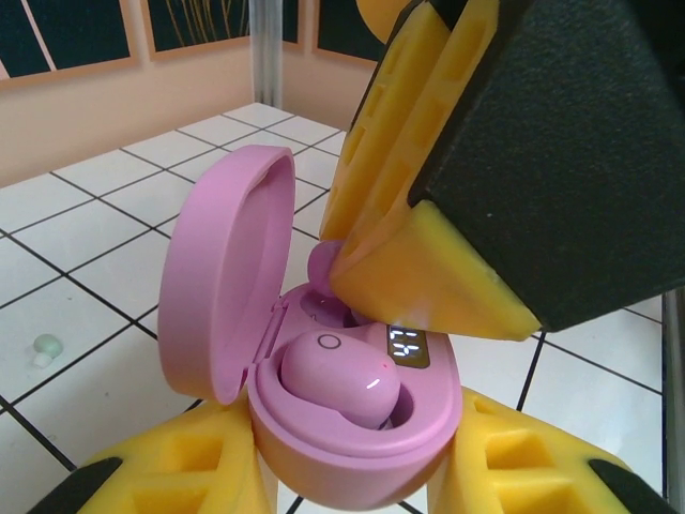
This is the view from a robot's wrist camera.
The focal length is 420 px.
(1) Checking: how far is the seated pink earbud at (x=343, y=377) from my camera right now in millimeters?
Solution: 69
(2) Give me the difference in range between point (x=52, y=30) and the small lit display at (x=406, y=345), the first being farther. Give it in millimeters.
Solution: 409
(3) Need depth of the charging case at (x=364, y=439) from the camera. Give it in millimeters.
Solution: 64
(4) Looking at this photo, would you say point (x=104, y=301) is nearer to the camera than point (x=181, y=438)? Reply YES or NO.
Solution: NO
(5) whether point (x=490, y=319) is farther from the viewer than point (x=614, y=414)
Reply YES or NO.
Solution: NO
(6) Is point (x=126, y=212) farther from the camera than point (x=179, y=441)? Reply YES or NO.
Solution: YES
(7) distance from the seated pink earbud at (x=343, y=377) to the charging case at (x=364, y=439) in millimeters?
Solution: 10
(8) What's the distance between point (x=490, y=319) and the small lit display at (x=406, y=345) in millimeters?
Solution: 20
